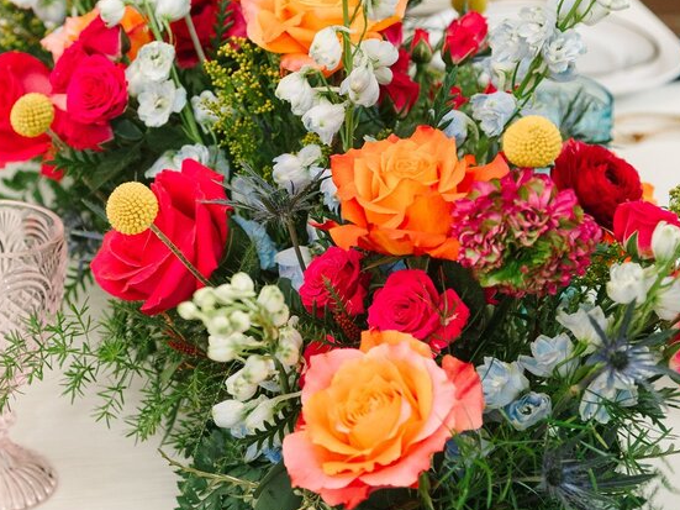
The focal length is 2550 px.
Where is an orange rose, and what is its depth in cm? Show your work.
Pixel: (378, 416)
Opposite edges: (288, 472), (464, 362)
Size in the image = √((464 - 288)² + (472 - 362)²) = 208 px
Physical size ≈ 10.0 cm
Depth = focal length · physical size / size in the image = 2550 · 10.0 / 208 = 122.6 cm
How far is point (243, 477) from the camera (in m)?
1.348
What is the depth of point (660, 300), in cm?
123.9
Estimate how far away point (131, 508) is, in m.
1.466
